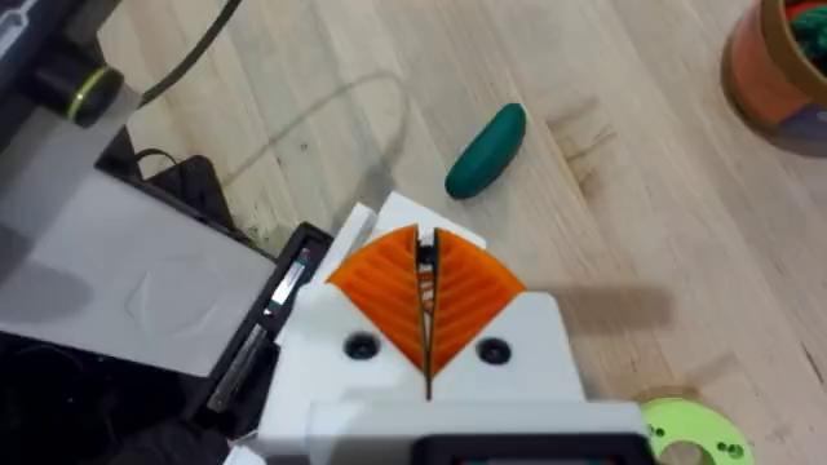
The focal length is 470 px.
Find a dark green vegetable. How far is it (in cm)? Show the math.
Position in the image: (487, 153)
Edges: (452, 198), (525, 110)
Size in the image = √((525 - 452)² + (198 - 110)²) = 114 px
Real size ≈ 9.1 cm
Distance = focal length × real size / size in the image = 470 × 9.1 / 114 = 37.5 cm
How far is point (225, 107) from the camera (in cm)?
44.6
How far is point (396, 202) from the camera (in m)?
0.230
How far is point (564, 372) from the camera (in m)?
0.108
